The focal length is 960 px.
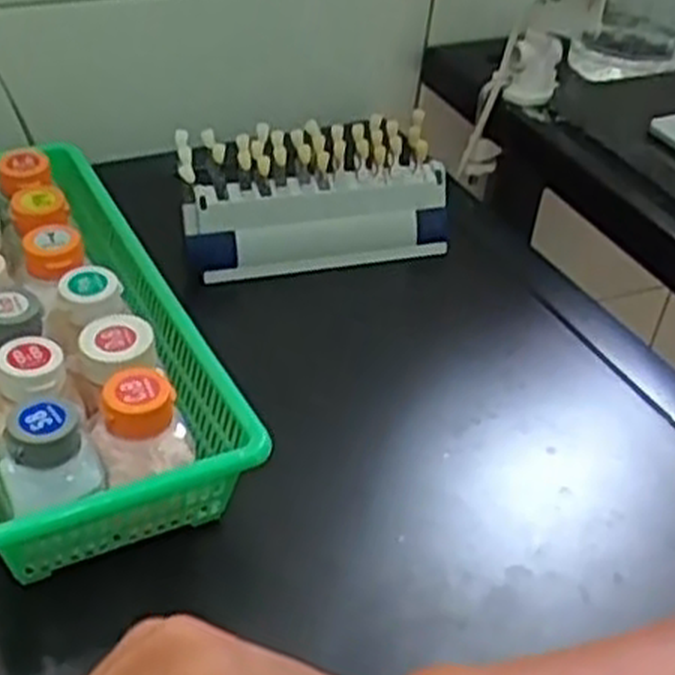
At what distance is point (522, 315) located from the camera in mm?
625

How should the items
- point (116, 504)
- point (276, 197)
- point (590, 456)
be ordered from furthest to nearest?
point (276, 197), point (590, 456), point (116, 504)

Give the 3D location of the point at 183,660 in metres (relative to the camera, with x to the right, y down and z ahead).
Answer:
(-0.034, 0.072, 0.213)

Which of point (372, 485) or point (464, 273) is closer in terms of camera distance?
point (372, 485)

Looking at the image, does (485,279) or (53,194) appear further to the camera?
(485,279)

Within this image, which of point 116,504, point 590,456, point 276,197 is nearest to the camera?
point 116,504

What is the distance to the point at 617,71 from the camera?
799 millimetres

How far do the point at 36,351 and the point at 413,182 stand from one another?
305 mm

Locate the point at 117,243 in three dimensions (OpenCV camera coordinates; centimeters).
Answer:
(-13.0, -5.6, 56.5)

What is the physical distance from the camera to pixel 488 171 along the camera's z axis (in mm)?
781

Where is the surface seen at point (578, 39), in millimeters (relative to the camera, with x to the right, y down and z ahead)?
(191, -237, 773)

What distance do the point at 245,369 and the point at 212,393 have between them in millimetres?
93

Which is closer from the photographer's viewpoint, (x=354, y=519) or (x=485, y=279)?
(x=354, y=519)

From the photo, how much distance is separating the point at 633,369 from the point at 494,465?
120mm

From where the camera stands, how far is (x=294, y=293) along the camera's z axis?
2.052 feet

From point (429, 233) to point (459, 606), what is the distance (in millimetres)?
283

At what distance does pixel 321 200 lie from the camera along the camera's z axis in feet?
2.053

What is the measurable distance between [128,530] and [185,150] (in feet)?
0.835

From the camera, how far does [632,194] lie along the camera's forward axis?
650mm

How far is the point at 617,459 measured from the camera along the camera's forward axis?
51.7 centimetres

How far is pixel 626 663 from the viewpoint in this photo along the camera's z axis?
0.302 meters

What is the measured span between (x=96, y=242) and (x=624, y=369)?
325 mm

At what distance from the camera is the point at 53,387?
42.3 centimetres
